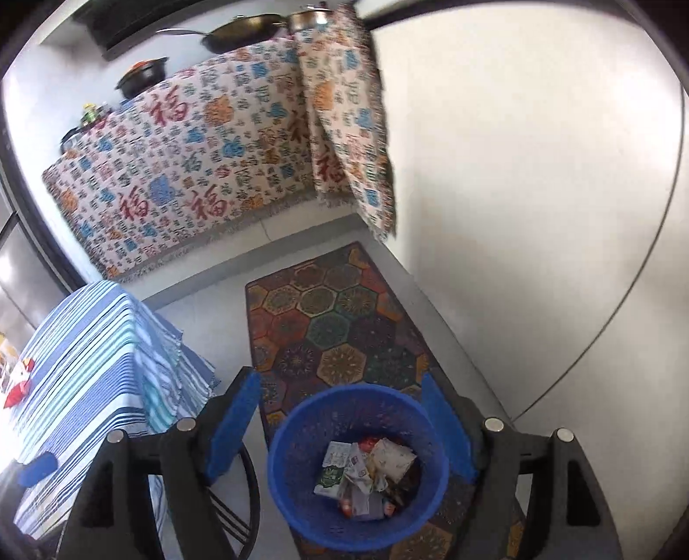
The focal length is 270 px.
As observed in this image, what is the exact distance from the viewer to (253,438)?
548 mm

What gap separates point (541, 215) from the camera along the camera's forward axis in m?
0.25

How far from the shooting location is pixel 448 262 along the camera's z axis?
50.3 cm

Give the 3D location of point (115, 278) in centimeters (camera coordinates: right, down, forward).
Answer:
(-89.6, -2.4, 76.4)

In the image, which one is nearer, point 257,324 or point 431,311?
point 431,311

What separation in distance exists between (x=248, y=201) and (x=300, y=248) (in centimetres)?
29.9

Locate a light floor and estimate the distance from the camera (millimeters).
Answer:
(204, 318), 893 millimeters

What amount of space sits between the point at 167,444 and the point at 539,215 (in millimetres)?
366

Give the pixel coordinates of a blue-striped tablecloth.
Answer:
[96,357]

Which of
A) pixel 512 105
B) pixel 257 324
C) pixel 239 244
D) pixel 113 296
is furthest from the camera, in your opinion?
pixel 239 244

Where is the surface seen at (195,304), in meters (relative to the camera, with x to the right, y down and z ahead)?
(-0.605, 0.092, 0.963)

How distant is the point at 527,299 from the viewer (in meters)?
0.32

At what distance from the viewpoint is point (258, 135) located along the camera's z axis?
0.70 m

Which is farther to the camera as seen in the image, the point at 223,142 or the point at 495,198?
the point at 223,142

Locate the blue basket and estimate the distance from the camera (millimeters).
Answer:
(296, 424), 348 millimeters

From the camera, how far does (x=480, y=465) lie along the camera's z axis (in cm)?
5.2

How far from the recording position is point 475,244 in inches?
15.72

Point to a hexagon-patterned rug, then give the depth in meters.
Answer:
(336, 326), 0.768 meters

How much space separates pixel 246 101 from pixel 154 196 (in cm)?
41.2

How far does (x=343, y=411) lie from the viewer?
0.41m

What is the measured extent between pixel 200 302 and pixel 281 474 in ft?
2.79
